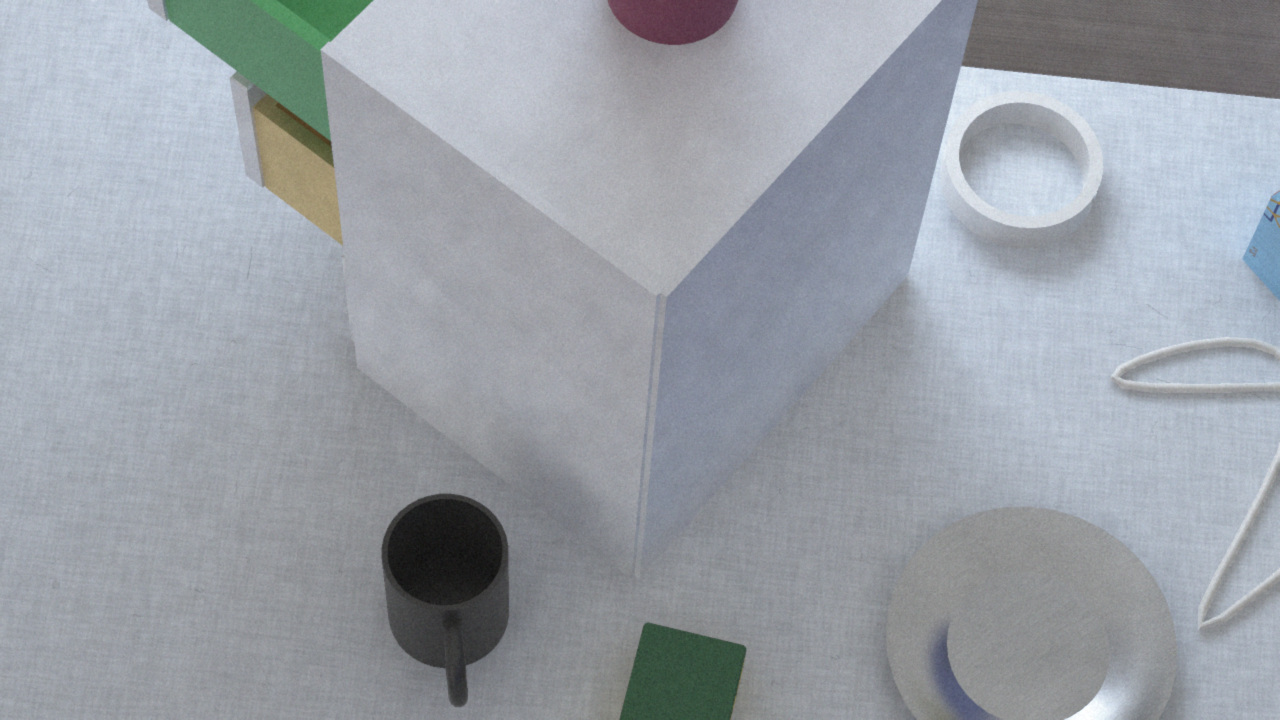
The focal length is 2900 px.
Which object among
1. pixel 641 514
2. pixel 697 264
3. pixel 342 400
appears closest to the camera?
pixel 697 264

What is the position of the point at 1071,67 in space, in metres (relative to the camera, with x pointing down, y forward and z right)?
(-0.234, 2.318, 0.345)

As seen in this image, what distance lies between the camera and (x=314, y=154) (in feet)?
4.795

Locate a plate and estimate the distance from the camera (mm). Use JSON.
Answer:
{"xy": [1029, 623], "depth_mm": 1567}

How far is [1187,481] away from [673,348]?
40.2 cm

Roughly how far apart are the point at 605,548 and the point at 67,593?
290 millimetres

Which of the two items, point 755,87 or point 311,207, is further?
point 311,207

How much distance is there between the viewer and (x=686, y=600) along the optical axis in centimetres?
157.0

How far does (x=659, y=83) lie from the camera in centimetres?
132.9

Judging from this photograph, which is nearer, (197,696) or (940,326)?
(197,696)

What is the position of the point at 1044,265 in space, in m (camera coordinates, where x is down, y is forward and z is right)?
(-0.054, 1.670, 0.233)

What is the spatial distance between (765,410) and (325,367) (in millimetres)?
250

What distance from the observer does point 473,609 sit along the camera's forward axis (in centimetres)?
148.1

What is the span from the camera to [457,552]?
1.564 m

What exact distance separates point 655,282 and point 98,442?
447 mm

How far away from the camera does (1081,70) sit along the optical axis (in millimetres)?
2321

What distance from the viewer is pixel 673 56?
1.336 meters

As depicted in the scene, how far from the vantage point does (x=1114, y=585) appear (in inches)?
61.86
